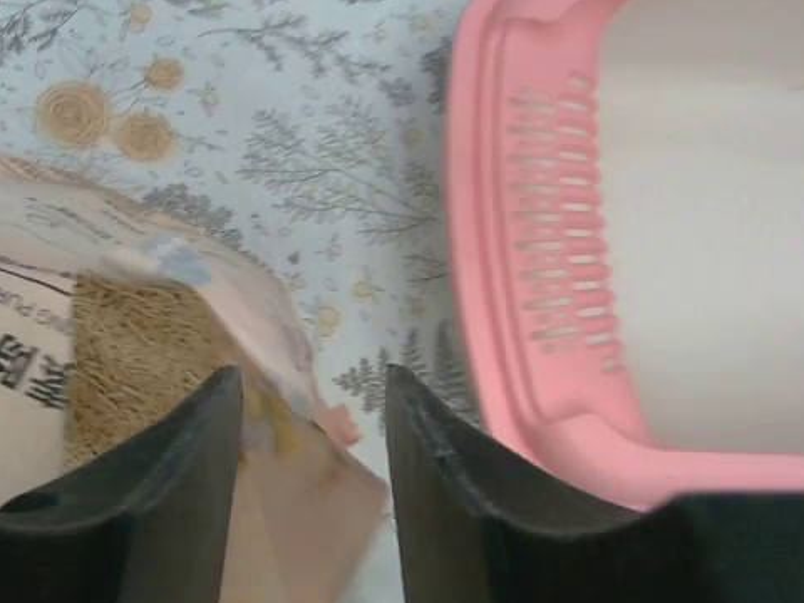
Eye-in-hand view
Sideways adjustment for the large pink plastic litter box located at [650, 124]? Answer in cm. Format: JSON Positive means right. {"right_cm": 20.6}
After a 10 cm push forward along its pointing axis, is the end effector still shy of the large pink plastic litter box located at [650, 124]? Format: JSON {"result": true}
